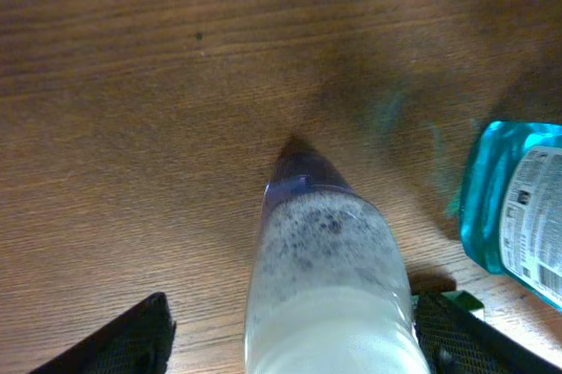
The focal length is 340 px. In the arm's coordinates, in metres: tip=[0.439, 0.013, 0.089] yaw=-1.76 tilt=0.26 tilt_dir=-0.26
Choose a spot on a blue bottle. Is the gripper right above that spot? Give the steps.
Blue bottle: at (546, 197)
Spot straight below the gripper: (293, 213)
Offset right in the image ≈ 0.097 m
Offset up in the image ≈ 0.024 m
Image right, in the arm's axes = (cos(yaw), sin(yaw)) = (cos(-1.76), sin(-1.76)) = (-0.188, -0.982)
Image up, in the arm's axes = (-sin(yaw), cos(yaw)) = (0.982, -0.188)
Move = offset right × image right + offset up × image up = 0.097 × (-0.188, -0.982) + 0.024 × (0.982, -0.188) = (0.005, -0.100) m
Target = tip + move = (0.439, 0.013) + (0.005, -0.100) = (0.444, -0.087) m
Length of the move = √(0.005² + (-0.100)²) = 0.100 m
Lined up (within 0.02 m)? 0.100 ≥ 0.02, so no
